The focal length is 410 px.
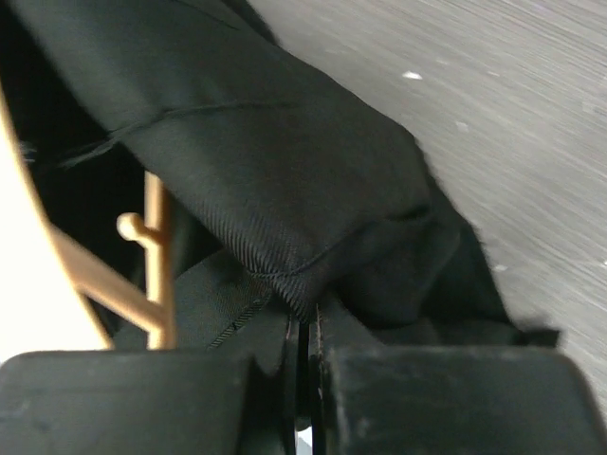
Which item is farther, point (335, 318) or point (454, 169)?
point (454, 169)

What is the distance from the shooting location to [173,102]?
146 millimetres

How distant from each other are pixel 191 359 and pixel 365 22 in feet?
1.33

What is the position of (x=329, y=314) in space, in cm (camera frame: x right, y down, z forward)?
(0.6, 2.1, 10.0)

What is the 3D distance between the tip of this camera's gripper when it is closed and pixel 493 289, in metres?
0.24

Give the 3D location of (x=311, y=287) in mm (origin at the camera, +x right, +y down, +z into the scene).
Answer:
(2, 17, 114)

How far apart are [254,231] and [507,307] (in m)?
0.29

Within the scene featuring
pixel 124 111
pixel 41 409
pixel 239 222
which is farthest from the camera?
pixel 124 111

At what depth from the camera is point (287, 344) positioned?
0.269 ft

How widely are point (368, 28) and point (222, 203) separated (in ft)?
1.05

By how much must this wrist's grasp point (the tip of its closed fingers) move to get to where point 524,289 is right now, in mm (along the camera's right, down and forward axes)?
(180, 31, 178)

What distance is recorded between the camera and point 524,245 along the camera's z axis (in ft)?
1.08

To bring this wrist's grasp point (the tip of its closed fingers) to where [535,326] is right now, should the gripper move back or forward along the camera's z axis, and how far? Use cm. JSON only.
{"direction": "forward", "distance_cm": 17.5}

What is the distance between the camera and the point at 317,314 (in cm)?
10.0

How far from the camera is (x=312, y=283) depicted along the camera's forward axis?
0.376ft

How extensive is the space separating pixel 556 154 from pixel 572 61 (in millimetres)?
76

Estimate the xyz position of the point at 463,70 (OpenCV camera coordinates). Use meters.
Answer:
(0.137, -0.135, 0.349)

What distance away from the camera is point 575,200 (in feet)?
1.04

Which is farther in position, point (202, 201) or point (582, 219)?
point (582, 219)

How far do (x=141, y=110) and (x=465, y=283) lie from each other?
266 millimetres

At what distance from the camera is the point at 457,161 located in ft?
1.14

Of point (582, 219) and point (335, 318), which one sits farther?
point (582, 219)

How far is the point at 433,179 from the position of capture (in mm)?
353

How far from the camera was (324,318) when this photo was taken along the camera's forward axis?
3.82 inches

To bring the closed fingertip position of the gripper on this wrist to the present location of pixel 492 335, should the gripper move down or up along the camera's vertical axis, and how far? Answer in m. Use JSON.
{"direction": "down", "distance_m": 0.063}

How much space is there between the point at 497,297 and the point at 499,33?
0.723 ft

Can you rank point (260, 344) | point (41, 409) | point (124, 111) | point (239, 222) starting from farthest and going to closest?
1. point (124, 111)
2. point (239, 222)
3. point (260, 344)
4. point (41, 409)
